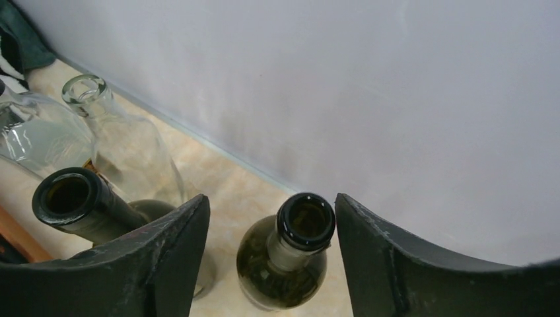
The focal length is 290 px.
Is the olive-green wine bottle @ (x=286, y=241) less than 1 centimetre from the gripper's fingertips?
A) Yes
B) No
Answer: B
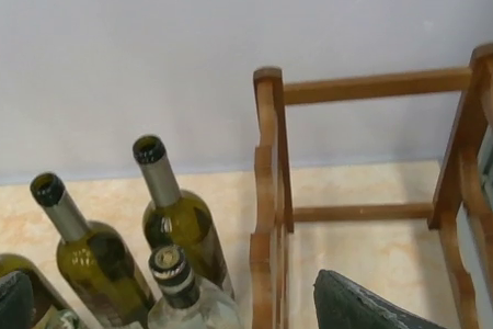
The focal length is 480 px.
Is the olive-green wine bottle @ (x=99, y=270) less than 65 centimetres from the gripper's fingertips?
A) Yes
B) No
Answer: A
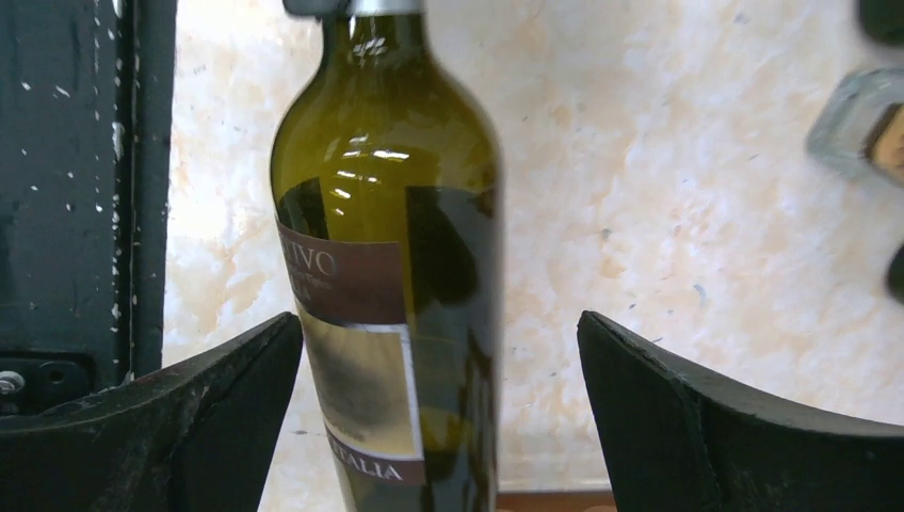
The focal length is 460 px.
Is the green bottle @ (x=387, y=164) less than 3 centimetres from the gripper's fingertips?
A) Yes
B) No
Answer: B
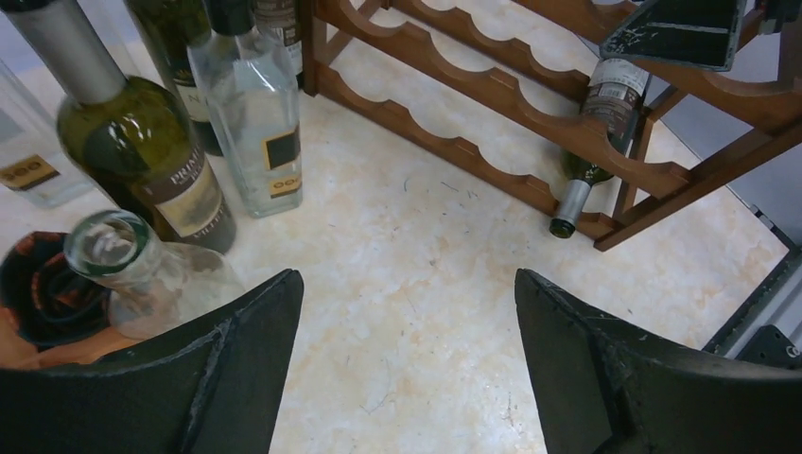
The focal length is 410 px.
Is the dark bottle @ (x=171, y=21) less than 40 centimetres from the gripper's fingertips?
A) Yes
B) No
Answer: A
